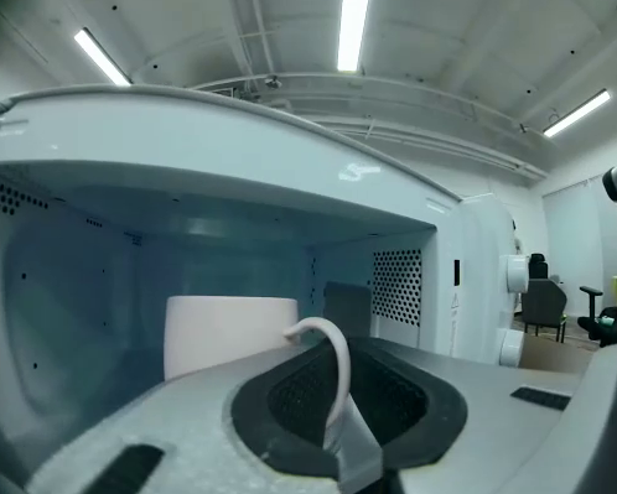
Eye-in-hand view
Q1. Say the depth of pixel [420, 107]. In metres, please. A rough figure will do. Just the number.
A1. 2.15

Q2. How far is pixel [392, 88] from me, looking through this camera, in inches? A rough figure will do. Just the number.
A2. 78

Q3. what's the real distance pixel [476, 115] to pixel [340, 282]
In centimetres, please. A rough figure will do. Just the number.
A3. 380

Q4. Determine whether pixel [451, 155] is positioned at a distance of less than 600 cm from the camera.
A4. Yes.

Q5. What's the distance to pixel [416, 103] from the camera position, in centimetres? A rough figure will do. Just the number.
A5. 210

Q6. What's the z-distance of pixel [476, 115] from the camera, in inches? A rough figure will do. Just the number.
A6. 75

